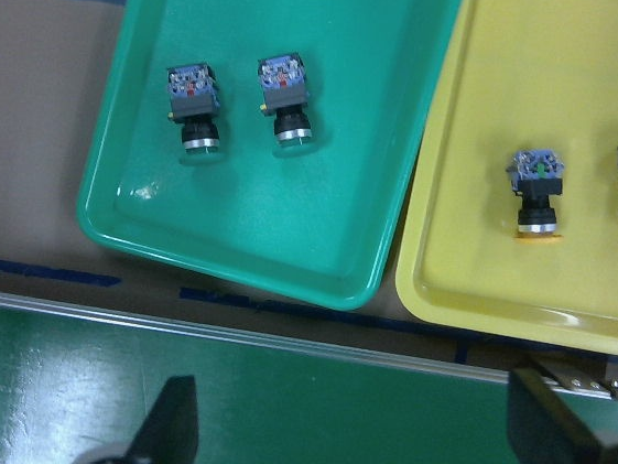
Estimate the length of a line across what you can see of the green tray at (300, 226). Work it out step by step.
Actual size ≈ 24.6 cm
Opposite edges: (118, 43), (422, 126)
Size in pixels = √((422 - 118)² + (126 - 43)²) = 315 px
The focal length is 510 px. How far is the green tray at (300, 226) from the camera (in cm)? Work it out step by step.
Depth = focal length · actual size / size in pixels = 510 · 24.6 / 315 = 39.8 cm
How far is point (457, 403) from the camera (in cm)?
37.4
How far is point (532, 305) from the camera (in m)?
0.437
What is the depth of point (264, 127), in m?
0.427
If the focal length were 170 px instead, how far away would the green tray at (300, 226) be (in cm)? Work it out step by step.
Depth = focal length · actual size / size in pixels = 170 · 24.6 / 315 = 13.3 cm
